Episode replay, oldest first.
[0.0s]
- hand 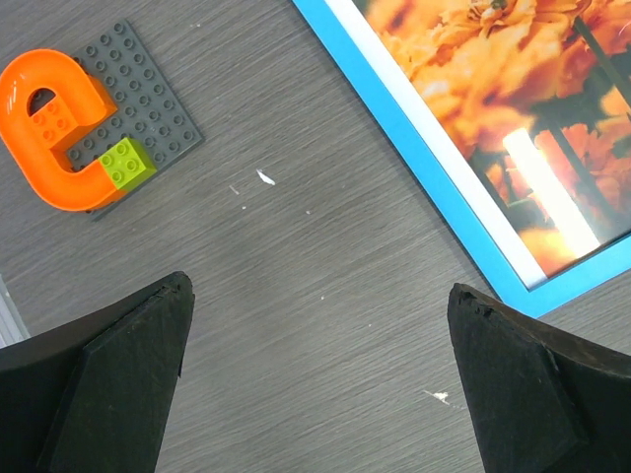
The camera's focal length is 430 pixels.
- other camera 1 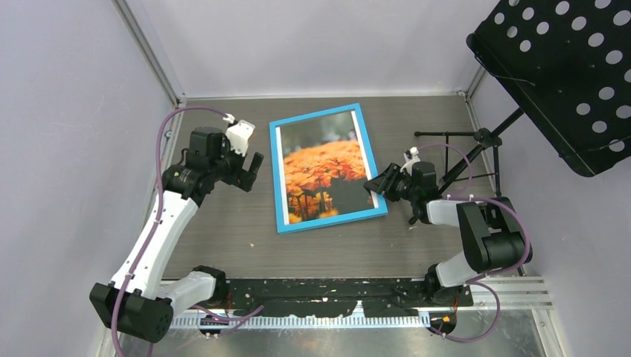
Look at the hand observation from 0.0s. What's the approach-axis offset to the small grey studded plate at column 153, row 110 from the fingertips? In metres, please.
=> 0.237m along the approach axis.
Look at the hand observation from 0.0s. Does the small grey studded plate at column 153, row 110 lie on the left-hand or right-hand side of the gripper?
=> The small grey studded plate at column 153, row 110? left.
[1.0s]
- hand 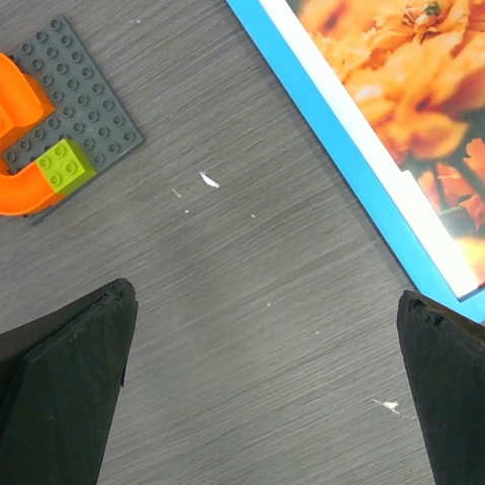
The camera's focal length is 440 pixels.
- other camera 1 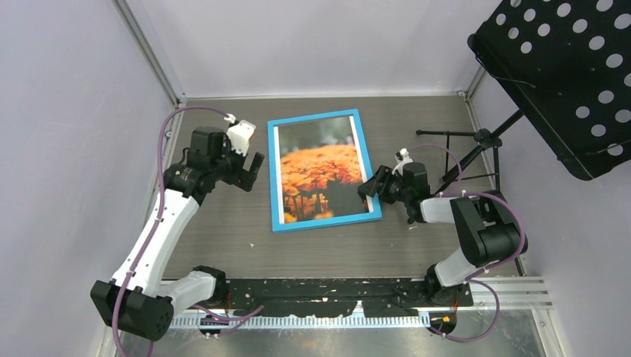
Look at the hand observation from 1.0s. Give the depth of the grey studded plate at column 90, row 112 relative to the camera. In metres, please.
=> Looks like 0.356m.
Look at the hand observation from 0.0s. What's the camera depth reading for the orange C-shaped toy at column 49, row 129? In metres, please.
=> I'd say 0.354m.
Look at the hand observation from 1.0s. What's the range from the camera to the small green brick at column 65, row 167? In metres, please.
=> The depth is 0.340m.
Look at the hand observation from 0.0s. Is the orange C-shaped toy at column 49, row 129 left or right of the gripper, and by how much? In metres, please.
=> 0.230m to the left.
